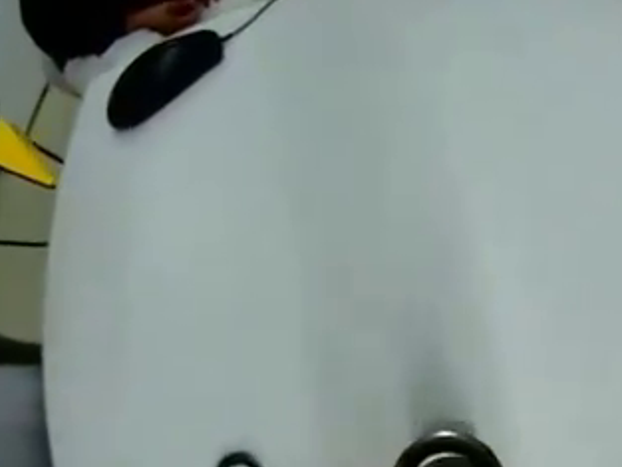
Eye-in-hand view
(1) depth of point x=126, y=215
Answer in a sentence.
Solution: I'd estimate 28.8 centimeters.
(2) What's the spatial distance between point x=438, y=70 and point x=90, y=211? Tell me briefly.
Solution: approx 27.4 centimeters
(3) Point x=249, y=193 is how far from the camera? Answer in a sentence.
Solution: It's about 26.0 centimeters away.
